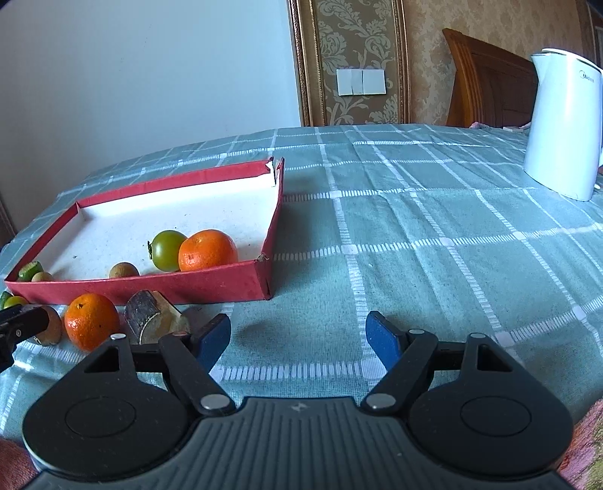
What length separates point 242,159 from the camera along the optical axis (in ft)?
1.493

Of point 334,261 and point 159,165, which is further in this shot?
point 159,165

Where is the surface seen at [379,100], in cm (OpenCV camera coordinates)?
(26.9, -50.5, 81.6)

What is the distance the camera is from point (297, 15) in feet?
1.961

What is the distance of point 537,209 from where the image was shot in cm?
25.2

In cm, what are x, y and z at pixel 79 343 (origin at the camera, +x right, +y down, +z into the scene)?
(-15.0, 6.2, 14.2)

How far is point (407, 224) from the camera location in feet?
0.809

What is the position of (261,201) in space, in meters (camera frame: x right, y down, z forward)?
(-0.041, -0.055, 0.303)

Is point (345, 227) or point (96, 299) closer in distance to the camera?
point (96, 299)

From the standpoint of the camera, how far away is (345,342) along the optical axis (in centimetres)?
15.4

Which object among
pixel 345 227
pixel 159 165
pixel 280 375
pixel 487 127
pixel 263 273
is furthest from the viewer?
pixel 487 127

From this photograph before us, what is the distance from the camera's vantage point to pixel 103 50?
0.547 meters

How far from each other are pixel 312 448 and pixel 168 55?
0.949 metres

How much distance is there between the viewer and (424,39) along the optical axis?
0.759m

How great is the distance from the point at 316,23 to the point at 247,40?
0.212 meters

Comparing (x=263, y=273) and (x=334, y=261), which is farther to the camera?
(x=334, y=261)

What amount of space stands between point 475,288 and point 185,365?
0.190m

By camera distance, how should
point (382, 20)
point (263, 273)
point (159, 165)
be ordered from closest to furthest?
point (263, 273) → point (159, 165) → point (382, 20)

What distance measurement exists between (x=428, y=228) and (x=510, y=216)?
11.6 centimetres

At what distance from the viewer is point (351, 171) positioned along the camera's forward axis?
0.364 metres

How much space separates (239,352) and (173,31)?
2.986 ft

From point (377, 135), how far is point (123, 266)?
1.612 ft

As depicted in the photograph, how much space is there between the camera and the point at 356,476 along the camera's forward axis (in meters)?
0.036
